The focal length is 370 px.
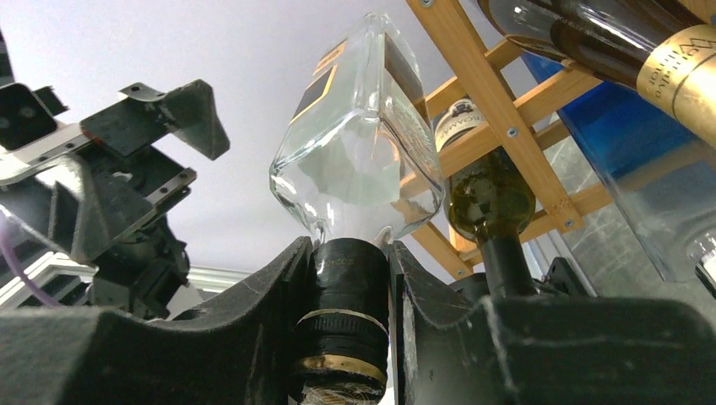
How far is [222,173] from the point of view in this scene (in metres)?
0.67

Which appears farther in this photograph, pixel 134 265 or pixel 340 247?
pixel 134 265

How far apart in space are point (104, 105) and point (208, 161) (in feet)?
0.64

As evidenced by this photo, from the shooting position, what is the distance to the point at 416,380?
0.235ft

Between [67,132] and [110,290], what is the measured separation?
0.514 feet

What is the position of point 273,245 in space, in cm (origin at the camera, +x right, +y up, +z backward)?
(-18.8, -9.3, -75.4)

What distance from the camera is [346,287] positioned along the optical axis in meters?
0.11

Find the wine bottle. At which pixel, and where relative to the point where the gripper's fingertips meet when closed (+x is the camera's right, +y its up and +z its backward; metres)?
(363, 161), offset (0.005, 0.034, 0.001)

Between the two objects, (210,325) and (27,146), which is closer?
(210,325)

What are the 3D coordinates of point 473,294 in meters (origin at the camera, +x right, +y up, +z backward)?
(0.113, -0.098, -0.380)

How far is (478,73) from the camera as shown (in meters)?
0.23

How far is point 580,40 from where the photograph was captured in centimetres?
17.3

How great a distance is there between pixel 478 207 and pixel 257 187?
0.49 metres

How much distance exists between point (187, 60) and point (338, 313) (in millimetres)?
594

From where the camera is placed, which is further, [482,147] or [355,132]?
[482,147]

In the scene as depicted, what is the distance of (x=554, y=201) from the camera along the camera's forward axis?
284mm

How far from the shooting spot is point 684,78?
0.405 feet

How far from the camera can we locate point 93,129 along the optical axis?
28.6 centimetres
